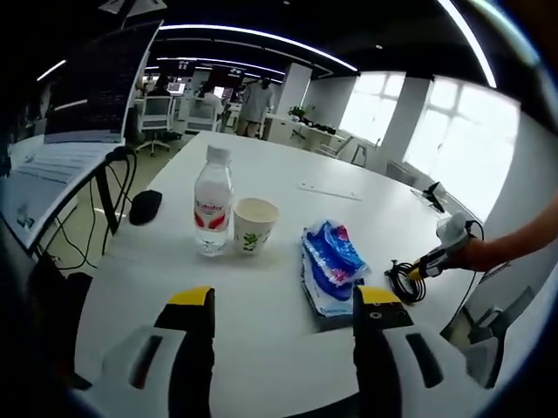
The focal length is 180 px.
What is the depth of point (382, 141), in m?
2.979
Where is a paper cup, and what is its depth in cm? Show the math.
Position in the image: (256, 215)
Edges: (238, 251), (262, 200)
Span in pixels = sqrt((262 - 238)^2 + (251 - 200)^2) = 56 px
Physical span ≈ 9.6 cm
Depth = focal length * physical span / span in pixels = 180 * 9.6 / 56 = 30.9 cm
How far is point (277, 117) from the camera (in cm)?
301.0
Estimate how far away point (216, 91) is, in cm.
257.1
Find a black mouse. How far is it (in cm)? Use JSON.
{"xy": [146, 204], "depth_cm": 28.8}
